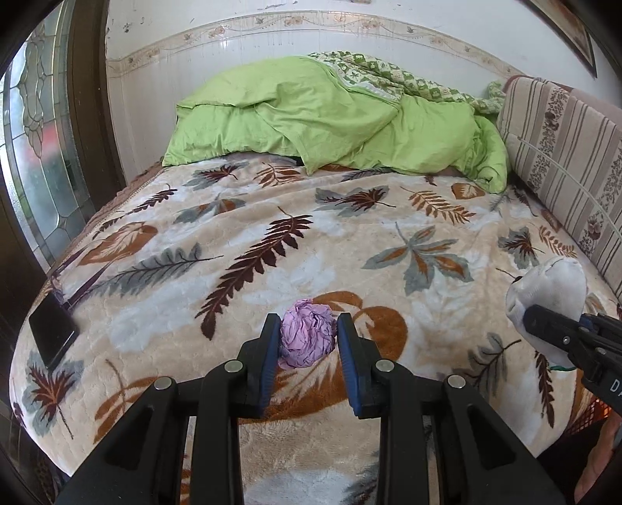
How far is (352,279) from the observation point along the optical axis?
26.8 centimetres

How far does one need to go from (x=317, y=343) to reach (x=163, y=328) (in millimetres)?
178

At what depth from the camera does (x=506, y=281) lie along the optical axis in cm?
25.5

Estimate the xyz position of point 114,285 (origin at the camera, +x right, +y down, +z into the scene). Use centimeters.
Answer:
(-25.2, 3.5, 23.2)

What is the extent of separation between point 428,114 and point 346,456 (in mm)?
797

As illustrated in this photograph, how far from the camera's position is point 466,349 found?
7.16 inches

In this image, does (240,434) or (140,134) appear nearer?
(240,434)

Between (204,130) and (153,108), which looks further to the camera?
(153,108)

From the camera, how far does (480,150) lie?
57.4 cm

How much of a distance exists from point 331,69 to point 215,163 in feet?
1.44

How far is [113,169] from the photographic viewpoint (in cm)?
72.4

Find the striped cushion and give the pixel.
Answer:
(563, 155)

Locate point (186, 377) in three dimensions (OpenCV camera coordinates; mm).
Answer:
(-103, 99, 162)

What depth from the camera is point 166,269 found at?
0.27 meters

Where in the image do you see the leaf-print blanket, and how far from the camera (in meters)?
(350, 240), 0.326 meters

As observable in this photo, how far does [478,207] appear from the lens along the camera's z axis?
0.44m

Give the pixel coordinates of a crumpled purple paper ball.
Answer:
(307, 334)

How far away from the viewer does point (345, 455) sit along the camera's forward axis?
4.82 inches

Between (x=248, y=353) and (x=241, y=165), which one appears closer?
(x=248, y=353)

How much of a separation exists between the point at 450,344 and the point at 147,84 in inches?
49.50
